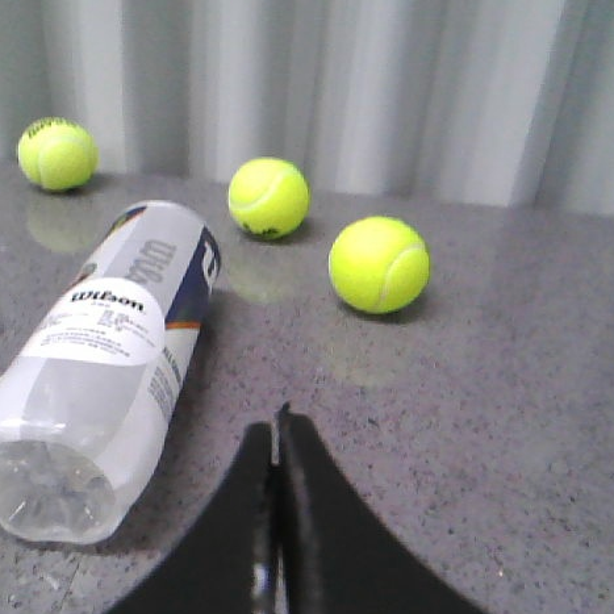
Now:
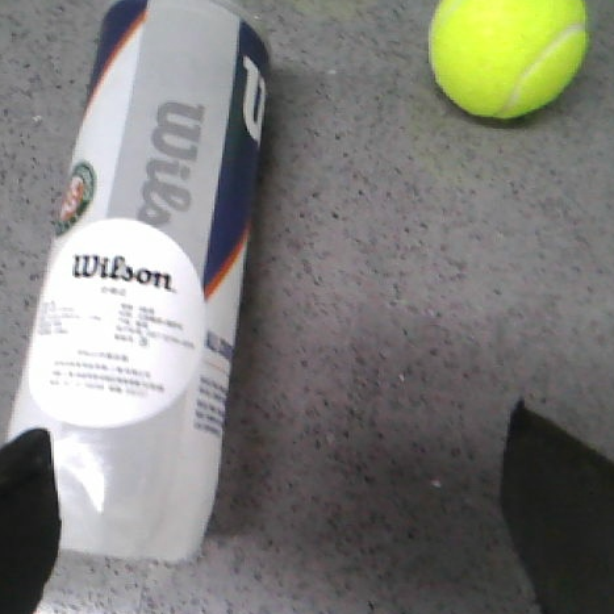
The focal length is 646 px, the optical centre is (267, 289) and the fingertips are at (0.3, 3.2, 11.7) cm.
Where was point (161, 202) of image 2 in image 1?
[142, 274]
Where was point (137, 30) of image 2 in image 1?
[137, 216]
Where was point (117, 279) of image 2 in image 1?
[104, 300]
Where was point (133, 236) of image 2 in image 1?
[119, 284]
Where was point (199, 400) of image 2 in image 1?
[154, 378]
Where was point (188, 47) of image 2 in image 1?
[170, 224]
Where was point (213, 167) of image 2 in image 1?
[179, 272]
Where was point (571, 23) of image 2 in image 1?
[413, 242]
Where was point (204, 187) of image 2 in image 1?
[172, 277]
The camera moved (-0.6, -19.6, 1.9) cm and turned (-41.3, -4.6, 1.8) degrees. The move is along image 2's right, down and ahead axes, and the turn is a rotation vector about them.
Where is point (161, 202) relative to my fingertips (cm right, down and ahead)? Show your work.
Match in image 1: (142, 274)
Lens distortion: small
Without the rotation = (142, 274) rotated by (41.3, 4.6, -1.8) degrees = (154, -295)
Shift in y = -295 - 202 = -497 px
Pixels from centre = -295 - 289 = -584 px
Depth = (focal length * move down - pixels from centre * move ahead) / shift = (646 * (-19.6) - (-584) * 1.9) / (-497) = (-12661.6 - (-1109.6)) / (-497) = -11552 / (-497) = 23.2 cm
Right of the camera = (x - centre x) * depth / focal length = (161 - 267) * 23.2 / 646 = -3.8 cm
Down from the camera = (y - centre y) * depth / focal length = (202 - 289) * 23.2 / 646 = -3.1 cm
Offset = (right, down, depth) - fingertips = (-3.8, -3.1, 23.2) - (0.3, 3.2, 11.7) = (-4.1, -6.3, 11.5) cm
Would closing now pinch that exact spot? no
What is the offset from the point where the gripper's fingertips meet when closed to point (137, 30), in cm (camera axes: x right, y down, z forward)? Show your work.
Match in image 1: (137, 216)
Lens distortion: small
Without the rotation = (137, 216) rotated by (41.3, 4.6, -1.8) degrees = (132, -408)
Shift in y = -408 - 30 = -438 px
Pixels from centre = -408 - 289 = -697 px
Depth = (focal length * move down - pixels from centre * move ahead) / shift = (646 * (-19.6) - (-697) * 1.9) / (-438) = (-12661.6 - (-1324.3)) / (-438) = -11337.3 / (-438) = 25.9 cm
Right of the camera = (x - centre x) * depth / focal length = (137 - 267) * 25.9 / 646 = -5.2 cm
Down from the camera = (y - centre y) * depth / focal length = (30 - 289) * 25.9 / 646 = -10.4 cm
Offset = (right, down, depth) - fingertips = (-5.2, -10.4, 25.9) - (0.3, 3.2, 11.7) = (-5.5, -13.6, 14.2) cm
Would closing now pinch that exact spot? no
